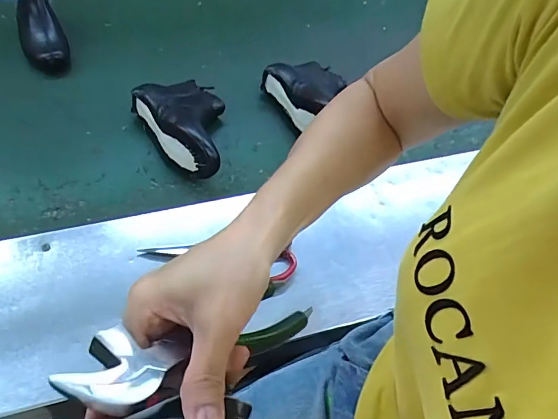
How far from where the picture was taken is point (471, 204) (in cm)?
21.9

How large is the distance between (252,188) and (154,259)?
21.5cm

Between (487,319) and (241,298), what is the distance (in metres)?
0.116

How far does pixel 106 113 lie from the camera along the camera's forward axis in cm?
74.5

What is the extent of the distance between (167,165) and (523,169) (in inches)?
22.43

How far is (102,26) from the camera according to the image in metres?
0.888

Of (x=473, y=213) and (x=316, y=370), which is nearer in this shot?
(x=473, y=213)

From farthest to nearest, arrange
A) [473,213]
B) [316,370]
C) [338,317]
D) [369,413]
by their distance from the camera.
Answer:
1. [338,317]
2. [316,370]
3. [369,413]
4. [473,213]

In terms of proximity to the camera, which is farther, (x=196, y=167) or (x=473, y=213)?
(x=196, y=167)

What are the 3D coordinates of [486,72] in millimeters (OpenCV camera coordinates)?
(114, -76, 257)

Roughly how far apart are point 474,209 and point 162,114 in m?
0.565

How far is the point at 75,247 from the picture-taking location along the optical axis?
530 mm

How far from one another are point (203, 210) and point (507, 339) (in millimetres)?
464

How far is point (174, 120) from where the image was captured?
649 millimetres

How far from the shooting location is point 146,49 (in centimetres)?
89.4

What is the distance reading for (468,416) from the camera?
0.636ft

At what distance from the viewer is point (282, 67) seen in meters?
0.809

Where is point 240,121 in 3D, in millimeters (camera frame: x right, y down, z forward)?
(-76, -166, 805)

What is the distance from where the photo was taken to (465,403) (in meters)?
0.196

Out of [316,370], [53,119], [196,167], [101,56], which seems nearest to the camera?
[316,370]

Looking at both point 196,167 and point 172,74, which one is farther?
point 172,74

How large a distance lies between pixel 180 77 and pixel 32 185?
0.429 metres

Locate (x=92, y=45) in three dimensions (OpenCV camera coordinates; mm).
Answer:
(-385, -338, 842)
